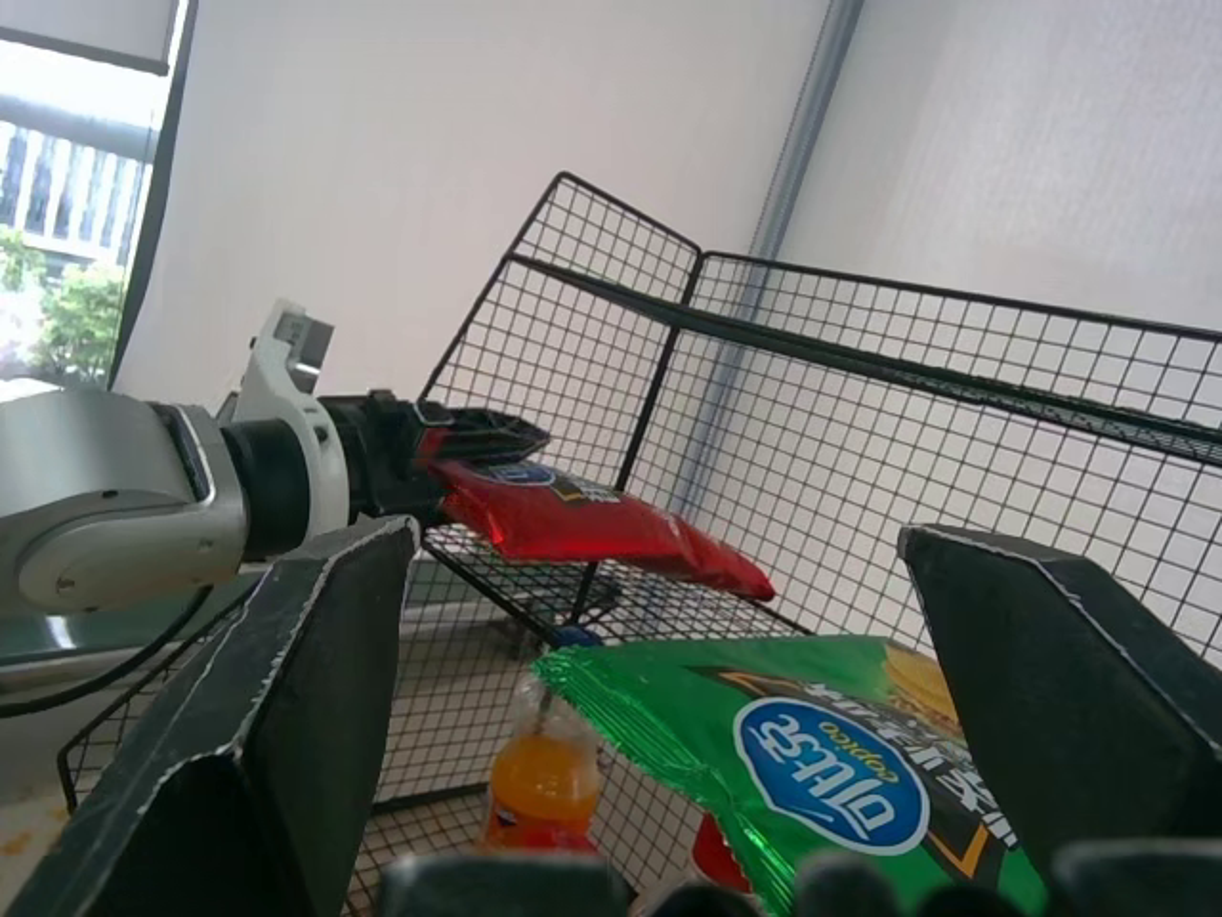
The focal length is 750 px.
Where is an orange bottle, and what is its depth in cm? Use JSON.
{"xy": [548, 807], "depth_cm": 36.4}
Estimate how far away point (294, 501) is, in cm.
24.6
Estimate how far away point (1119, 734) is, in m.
0.07
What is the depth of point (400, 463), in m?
0.27
